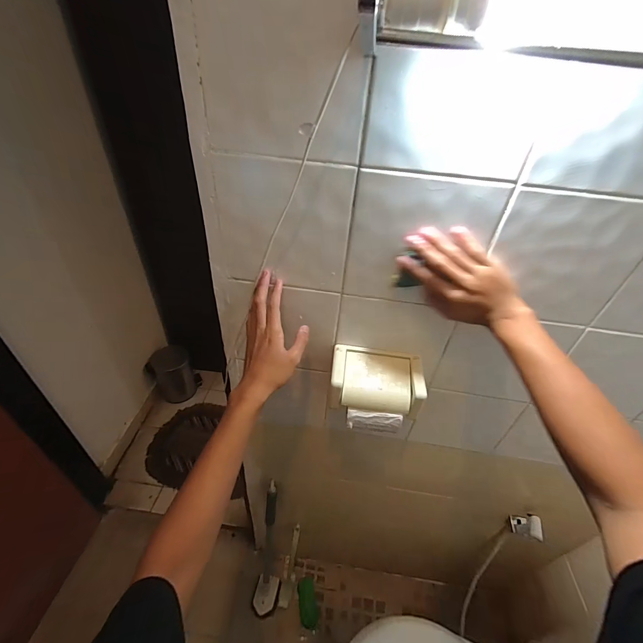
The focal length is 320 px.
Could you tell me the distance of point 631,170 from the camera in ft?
1.243

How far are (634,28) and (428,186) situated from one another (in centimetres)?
22.2

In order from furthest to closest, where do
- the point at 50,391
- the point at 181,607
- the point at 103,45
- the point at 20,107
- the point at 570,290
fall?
the point at 50,391 → the point at 103,45 → the point at 20,107 → the point at 570,290 → the point at 181,607

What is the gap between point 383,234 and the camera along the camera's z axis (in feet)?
1.562

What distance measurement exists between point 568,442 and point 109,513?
1868mm

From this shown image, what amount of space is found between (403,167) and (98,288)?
1607 millimetres

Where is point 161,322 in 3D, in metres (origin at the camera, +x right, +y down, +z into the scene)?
(-0.949, 0.005, 1.912)

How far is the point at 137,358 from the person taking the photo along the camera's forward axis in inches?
71.71

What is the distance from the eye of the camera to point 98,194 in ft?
4.635

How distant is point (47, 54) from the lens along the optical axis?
110.2cm

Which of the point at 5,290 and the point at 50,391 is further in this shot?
the point at 50,391

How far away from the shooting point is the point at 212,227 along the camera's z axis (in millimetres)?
496

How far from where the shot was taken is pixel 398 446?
56.14 inches

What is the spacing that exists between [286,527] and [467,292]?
1424 mm

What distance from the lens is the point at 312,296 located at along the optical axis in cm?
63.8

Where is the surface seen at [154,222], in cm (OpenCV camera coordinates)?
(-86.6, -51.2, 167.1)

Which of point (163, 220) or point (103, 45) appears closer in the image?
point (103, 45)

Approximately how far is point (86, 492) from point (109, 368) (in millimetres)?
576

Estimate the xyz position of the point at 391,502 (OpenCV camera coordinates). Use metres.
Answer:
(0.310, 0.802, 1.433)

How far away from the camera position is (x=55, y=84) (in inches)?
45.18

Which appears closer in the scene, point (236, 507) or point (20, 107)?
point (20, 107)

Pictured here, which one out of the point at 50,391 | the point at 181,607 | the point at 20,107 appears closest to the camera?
the point at 181,607

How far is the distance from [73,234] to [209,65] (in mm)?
1313
